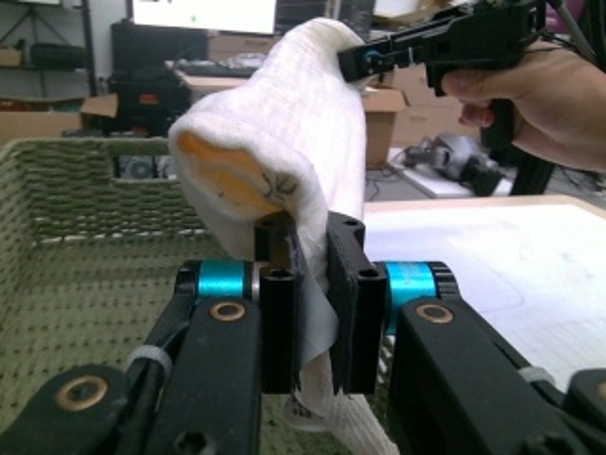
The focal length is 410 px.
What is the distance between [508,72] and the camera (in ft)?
1.00

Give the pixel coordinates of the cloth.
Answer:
[281, 143]

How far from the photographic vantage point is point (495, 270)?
516mm

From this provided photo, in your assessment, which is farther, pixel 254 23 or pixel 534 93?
pixel 254 23

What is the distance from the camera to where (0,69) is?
8.574ft

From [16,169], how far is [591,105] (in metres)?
0.46

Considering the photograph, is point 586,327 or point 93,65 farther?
point 93,65

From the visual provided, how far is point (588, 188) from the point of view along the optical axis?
3.14 m

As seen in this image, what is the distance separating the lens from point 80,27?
268.5cm

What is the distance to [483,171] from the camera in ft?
8.48

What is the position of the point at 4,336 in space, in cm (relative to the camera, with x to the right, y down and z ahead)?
(-23.4, 8.6, 30.0)

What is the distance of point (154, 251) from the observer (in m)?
0.43

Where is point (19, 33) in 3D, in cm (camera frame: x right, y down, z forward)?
(-188.8, -129.7, 255.9)

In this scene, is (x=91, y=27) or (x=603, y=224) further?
(x=91, y=27)

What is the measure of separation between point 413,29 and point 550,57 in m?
0.10

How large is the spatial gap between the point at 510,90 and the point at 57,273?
415 millimetres

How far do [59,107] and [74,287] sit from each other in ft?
8.45

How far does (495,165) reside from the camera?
2713 mm
